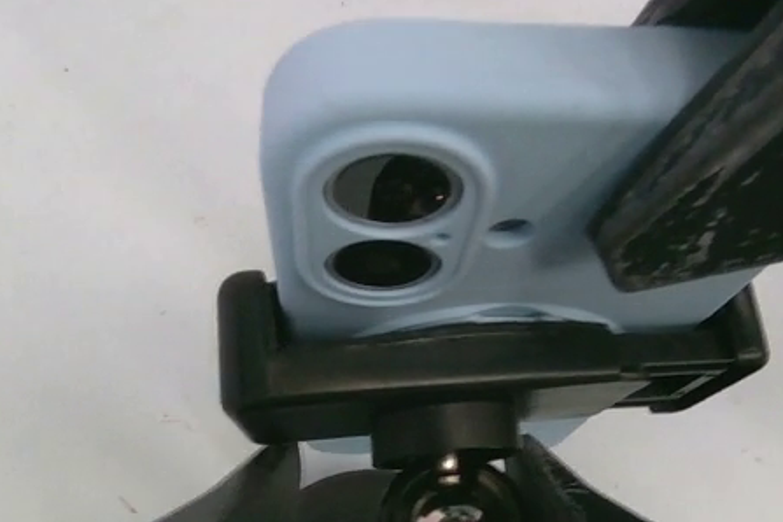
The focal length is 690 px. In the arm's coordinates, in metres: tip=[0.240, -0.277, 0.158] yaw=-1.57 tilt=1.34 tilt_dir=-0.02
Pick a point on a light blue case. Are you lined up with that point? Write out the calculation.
Light blue case: at (493, 153)
Where the gripper would land, going straight down: (402, 431)
Error right in the picture ≈ 0.005 m
Error up in the picture ≈ 0.005 m
Picture right, in the arm's axes = (cos(yaw), sin(yaw)) = (cos(-1.57), sin(-1.57)) = (0.001, -1.000)
Picture up, in the arm's axes = (-sin(yaw), cos(yaw)) = (1.000, 0.001)
Move = error right · picture right + error up · picture up = 0.005 · (0.001, -1.000) + 0.005 · (1.000, 0.001) = (0.005, -0.005) m
Target = tip + move = (0.240, -0.277) + (0.005, -0.005) = (0.245, -0.282) m
Distance to move = √(0.005² + (-0.005)²) = 0.007 m
Lined up (within 0.02 m)? 0.007 < 0.02, so yes
